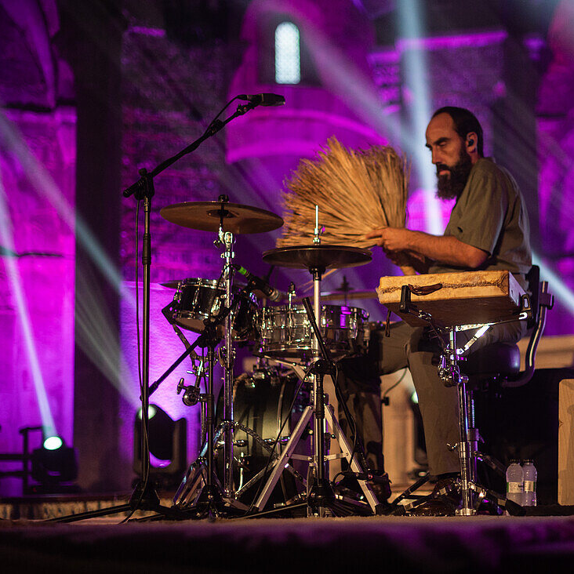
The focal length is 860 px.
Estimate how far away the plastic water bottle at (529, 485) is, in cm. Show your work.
Edge pixels: (529, 459), (529, 506)
Actual span across the line of sight: about 19.7 cm
Apparent span = 506 - 459 = 47 px
Distance = focal length * actual span / apparent span = 860 * 19.7 / 47 = 360.5 cm
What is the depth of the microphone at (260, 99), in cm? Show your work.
Edge pixels: (235, 97), (284, 98)
Actual span across the line of sight: about 20.1 cm
Apparent span = sqrt((284 - 235)^2 + (98 - 97)^2) = 49 px
Distance = focal length * actual span / apparent span = 860 * 20.1 / 49 = 352.8 cm
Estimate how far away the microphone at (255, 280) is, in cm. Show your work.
Edge pixels: (233, 267), (284, 294)
Actual span across the line of sight: about 25.5 cm
Apparent span = sqrt((284 - 233)^2 + (294 - 267)^2) = 58 px
Distance = focal length * actual span / apparent span = 860 * 25.5 / 58 = 378.1 cm
